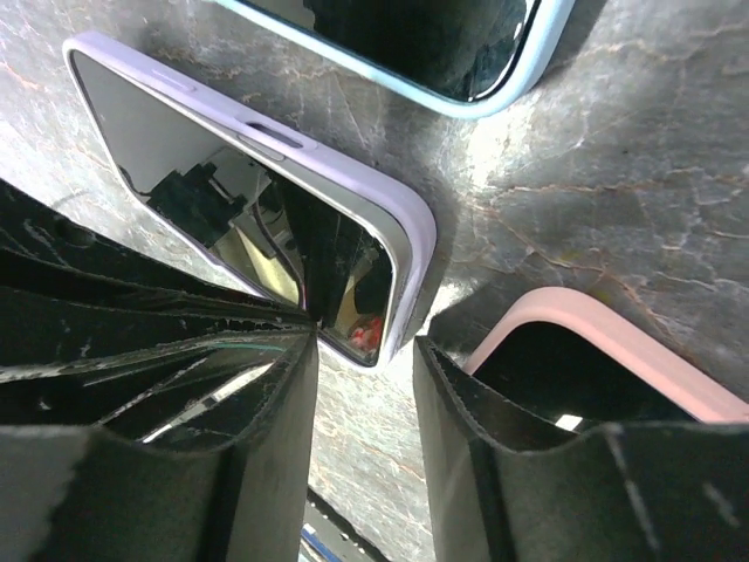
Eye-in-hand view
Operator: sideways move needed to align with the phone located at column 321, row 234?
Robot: 1.3 cm left to line up with the phone located at column 321, row 234.
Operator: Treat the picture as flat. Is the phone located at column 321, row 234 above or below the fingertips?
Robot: In the picture, the phone located at column 321, row 234 is above the fingertips.
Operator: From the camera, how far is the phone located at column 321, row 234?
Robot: About 13.3 cm from the camera.
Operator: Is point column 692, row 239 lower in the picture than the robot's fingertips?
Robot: No.
